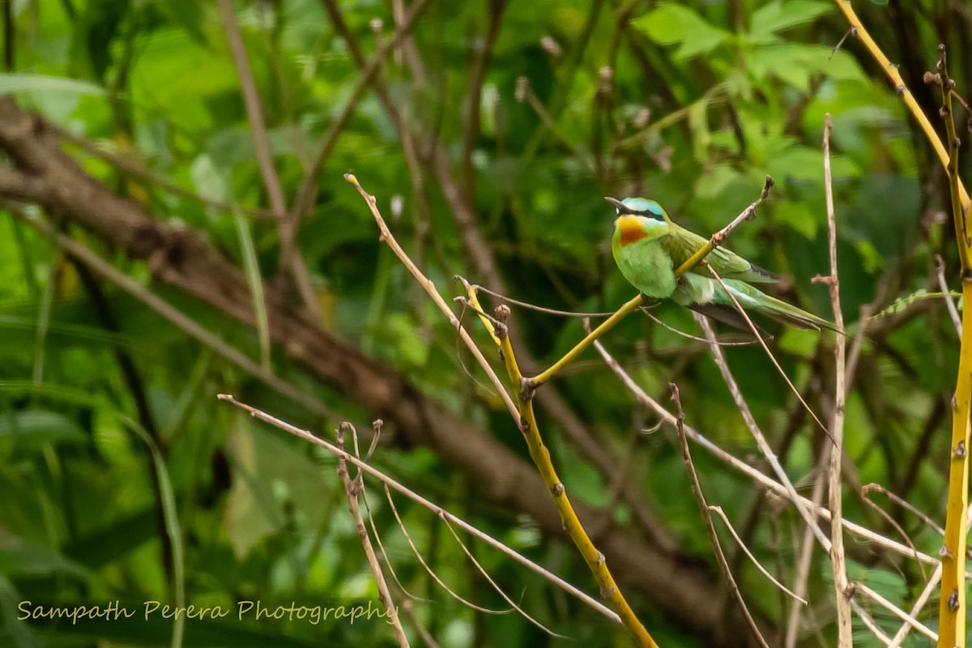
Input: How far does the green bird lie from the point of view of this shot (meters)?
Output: 1.261 metres
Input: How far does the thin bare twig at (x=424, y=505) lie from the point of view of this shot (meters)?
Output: 1.139 metres
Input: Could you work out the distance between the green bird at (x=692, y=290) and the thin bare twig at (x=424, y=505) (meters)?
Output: 0.302 metres
